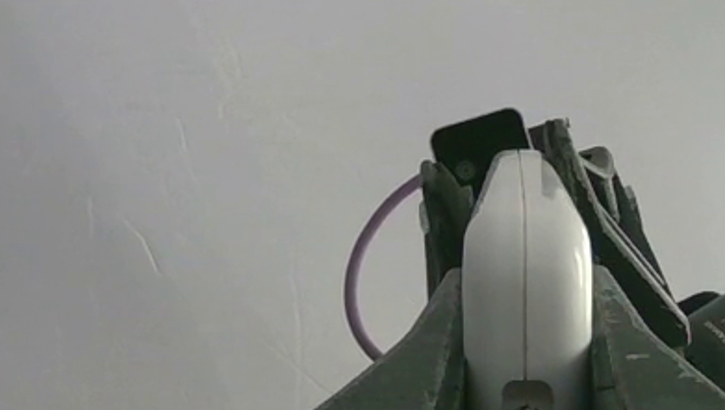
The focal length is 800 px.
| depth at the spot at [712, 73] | 862 mm. |
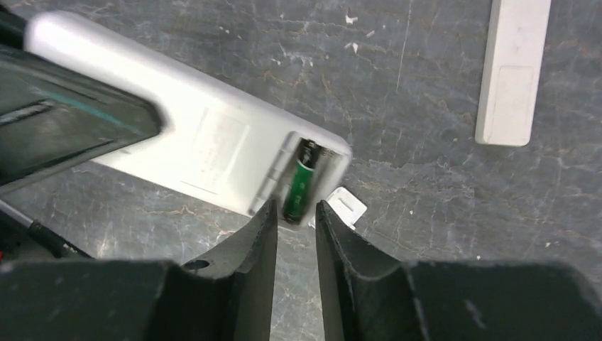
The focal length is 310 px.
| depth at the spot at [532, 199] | 265 mm. |
